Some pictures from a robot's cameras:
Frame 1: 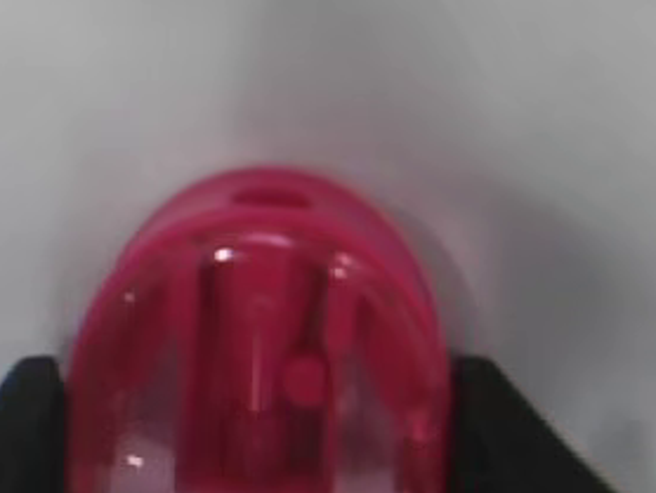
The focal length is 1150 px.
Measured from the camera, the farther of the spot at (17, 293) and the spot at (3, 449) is the spot at (17, 293).
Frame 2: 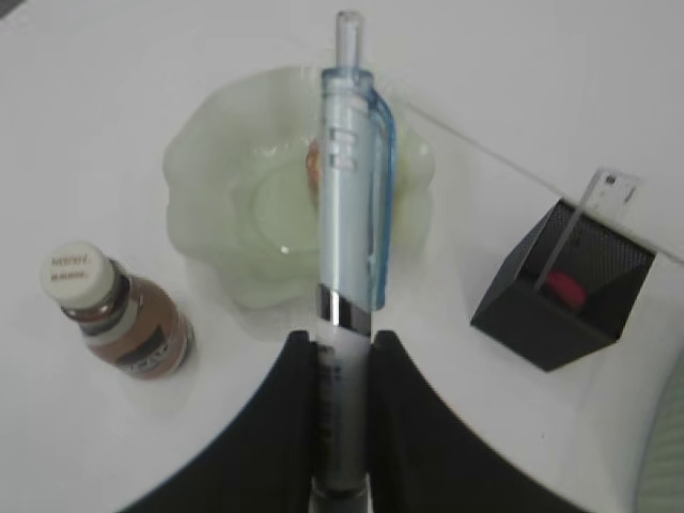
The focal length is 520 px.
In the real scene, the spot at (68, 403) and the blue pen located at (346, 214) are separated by 15.2 inches, point to point.
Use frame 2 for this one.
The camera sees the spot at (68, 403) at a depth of 15.8 inches.
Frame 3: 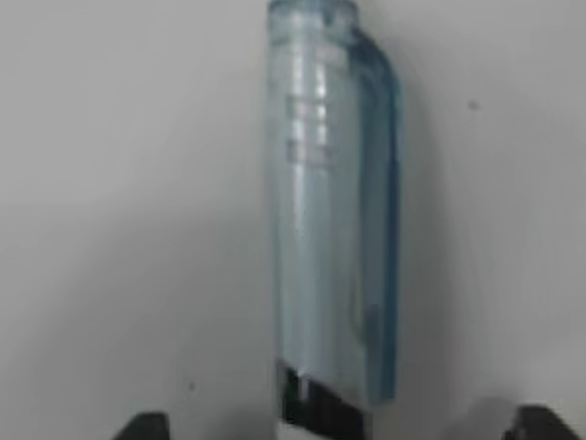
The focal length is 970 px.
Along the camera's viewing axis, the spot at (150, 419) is 4.5 inches out.
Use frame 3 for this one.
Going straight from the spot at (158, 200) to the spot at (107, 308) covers 0.6 inches.
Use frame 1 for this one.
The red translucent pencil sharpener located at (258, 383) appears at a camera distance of 4.2 inches.
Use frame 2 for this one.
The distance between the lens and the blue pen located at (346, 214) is 4.1 inches.
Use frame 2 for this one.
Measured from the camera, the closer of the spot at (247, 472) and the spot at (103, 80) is the spot at (247, 472).
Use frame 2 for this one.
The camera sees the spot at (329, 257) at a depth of 4.1 inches.
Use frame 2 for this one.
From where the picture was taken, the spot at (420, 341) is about 17.1 inches away.
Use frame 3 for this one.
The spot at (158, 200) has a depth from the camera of 5.0 inches.
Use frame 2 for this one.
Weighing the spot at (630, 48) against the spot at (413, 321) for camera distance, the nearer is the spot at (413, 321).
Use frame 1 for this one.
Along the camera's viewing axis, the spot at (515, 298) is 4.8 inches out.
